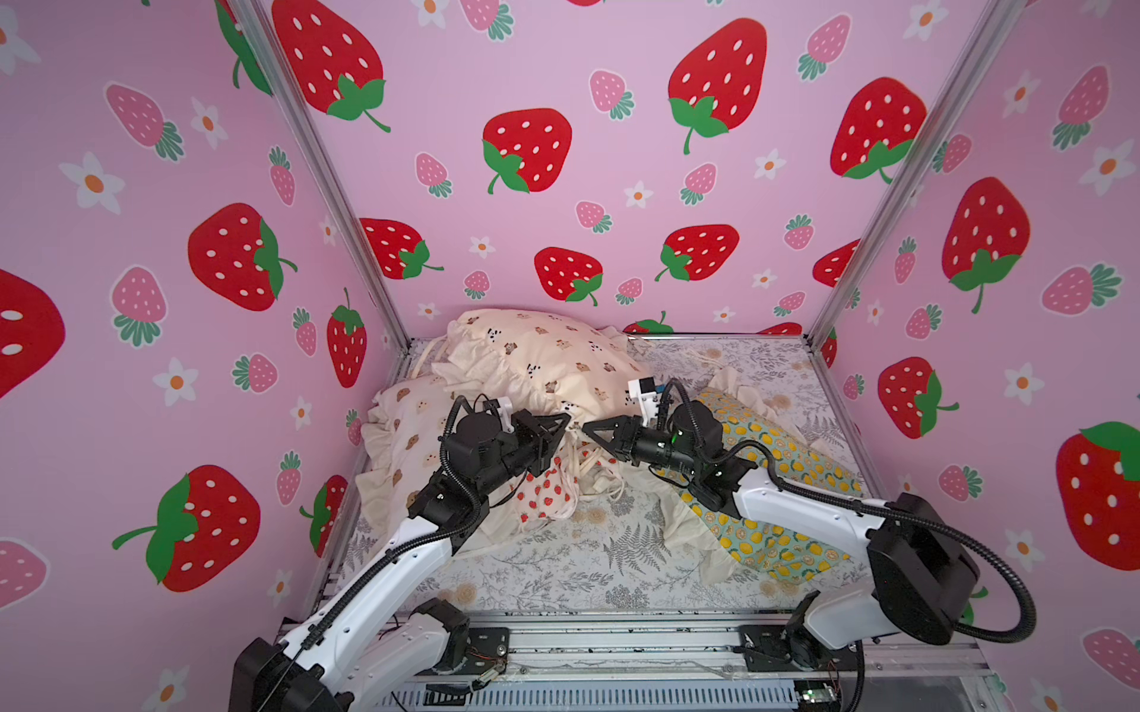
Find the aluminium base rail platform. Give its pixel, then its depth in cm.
(711, 666), 74.6 cm
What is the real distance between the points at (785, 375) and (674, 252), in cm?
44.6
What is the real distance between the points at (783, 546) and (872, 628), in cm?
26.7
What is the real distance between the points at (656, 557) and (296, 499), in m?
0.70
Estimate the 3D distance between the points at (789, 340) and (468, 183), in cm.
95.7
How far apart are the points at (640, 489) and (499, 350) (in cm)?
43.0
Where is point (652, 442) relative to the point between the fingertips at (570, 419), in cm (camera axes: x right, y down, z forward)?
13.1, 3.2, -5.5
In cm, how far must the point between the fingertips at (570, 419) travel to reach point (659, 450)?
16.0
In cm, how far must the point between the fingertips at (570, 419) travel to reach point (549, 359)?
16.9
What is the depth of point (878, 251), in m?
1.02
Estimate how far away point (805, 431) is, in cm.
105.5
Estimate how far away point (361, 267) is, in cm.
103.9
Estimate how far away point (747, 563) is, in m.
0.80
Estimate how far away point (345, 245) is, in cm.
98.9
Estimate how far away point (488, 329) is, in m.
0.93
